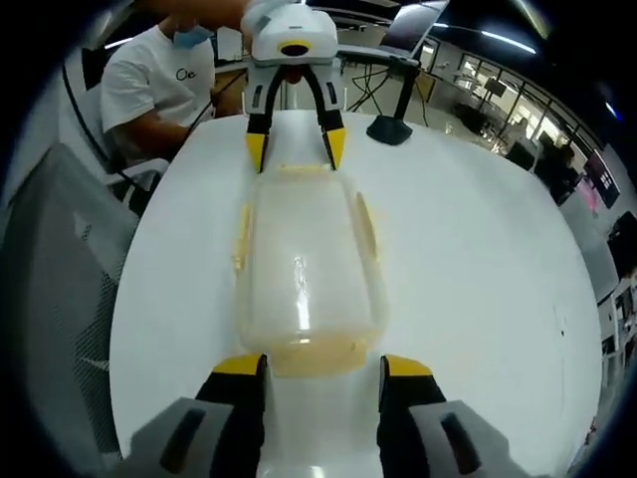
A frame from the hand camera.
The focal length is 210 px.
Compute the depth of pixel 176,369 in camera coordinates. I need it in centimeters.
Looks like 11.4 centimeters.
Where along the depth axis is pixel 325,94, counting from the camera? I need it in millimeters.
Its depth is about 174 millimeters.
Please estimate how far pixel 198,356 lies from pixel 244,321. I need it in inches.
Looks like 1.8 inches.
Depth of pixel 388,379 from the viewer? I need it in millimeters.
Pixel 388,379 sits about 80 millimeters away.
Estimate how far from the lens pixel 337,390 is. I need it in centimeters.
Depth: 12.2 centimeters.
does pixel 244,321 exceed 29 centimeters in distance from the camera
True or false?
False.
